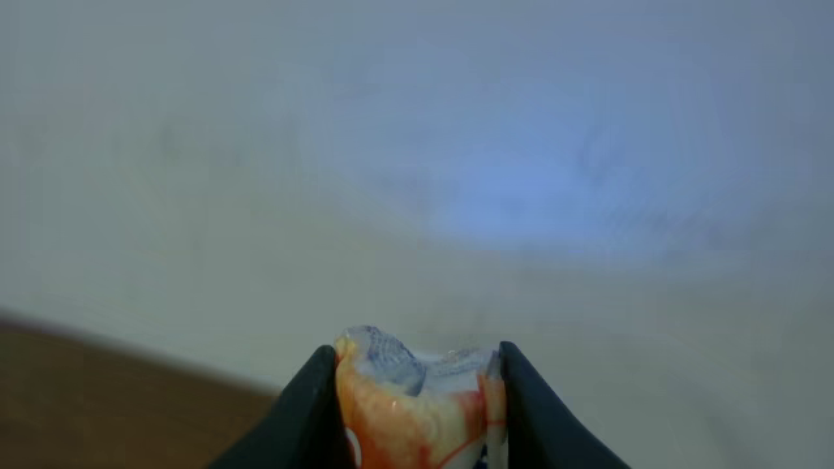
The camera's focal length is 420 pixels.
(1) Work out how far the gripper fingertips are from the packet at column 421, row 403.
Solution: 22 mm
